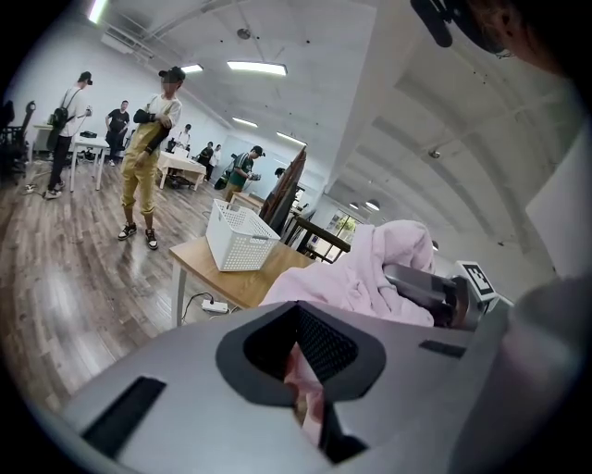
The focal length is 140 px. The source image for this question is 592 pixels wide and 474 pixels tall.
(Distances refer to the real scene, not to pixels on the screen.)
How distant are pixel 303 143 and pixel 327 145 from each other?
0.94m

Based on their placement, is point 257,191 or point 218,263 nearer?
point 218,263

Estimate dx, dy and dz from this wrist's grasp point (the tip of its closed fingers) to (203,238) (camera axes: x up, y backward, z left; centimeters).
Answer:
(3.2, -54.7, 49.4)

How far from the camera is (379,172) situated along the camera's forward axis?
4328 mm

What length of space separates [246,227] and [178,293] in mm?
517

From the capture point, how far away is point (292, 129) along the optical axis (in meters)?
4.47

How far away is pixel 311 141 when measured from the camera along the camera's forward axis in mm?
4540

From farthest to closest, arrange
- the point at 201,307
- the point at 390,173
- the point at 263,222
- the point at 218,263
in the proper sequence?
the point at 390,173
the point at 201,307
the point at 263,222
the point at 218,263

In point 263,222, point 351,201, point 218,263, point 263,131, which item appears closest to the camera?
point 218,263

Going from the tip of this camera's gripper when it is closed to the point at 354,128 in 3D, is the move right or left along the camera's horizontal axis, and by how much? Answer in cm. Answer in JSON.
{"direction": "right", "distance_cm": 64.6}

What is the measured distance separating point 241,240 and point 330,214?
19.735ft

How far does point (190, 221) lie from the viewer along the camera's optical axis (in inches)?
78.47

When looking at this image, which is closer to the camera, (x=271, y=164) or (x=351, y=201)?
(x=271, y=164)

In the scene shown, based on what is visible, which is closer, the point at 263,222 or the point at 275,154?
the point at 263,222

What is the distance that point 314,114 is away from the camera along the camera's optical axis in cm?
356.5

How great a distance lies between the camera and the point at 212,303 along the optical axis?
103.0 centimetres

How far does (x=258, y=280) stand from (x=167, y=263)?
1.25m

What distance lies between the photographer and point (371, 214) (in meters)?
5.82

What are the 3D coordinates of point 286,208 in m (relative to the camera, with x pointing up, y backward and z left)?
(0.296, -1.589, 0.106)

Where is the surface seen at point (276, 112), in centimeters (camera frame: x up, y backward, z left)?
(444.9, -411.1, 70.5)

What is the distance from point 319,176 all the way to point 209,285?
5378mm

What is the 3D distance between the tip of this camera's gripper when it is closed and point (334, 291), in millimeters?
45

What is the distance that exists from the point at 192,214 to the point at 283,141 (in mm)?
4347

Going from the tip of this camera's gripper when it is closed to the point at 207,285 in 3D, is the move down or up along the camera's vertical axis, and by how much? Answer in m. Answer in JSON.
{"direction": "down", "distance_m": 0.142}

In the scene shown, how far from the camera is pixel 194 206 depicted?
2.51 meters

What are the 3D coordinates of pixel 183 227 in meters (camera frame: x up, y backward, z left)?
(0.108, -1.780, 1.689)

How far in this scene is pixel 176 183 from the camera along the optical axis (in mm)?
2665
